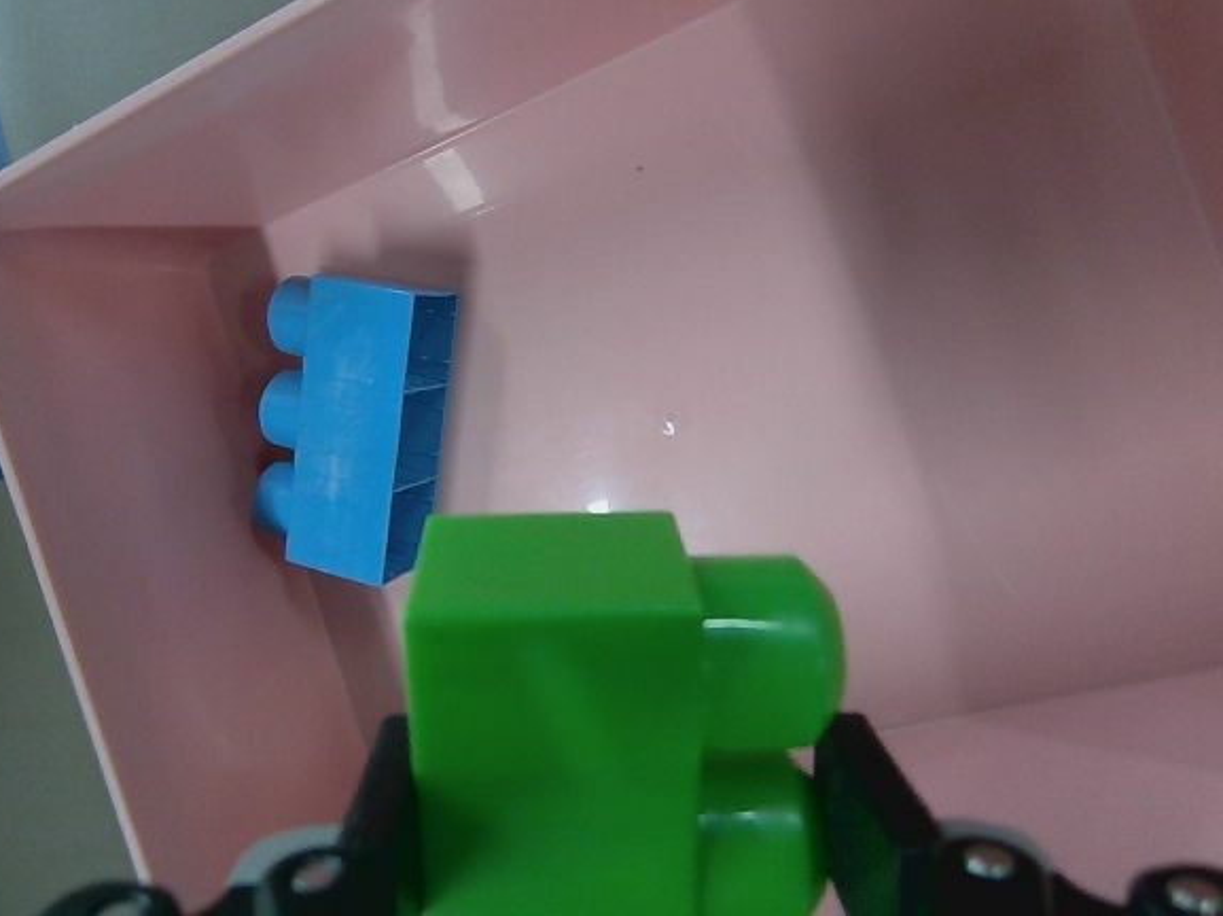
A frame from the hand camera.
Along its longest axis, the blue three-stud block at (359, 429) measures 9.4 centimetres.
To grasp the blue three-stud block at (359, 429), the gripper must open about 6.0 centimetres.
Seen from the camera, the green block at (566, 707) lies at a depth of 12.9 centimetres.
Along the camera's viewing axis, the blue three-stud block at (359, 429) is 30.9 centimetres out.
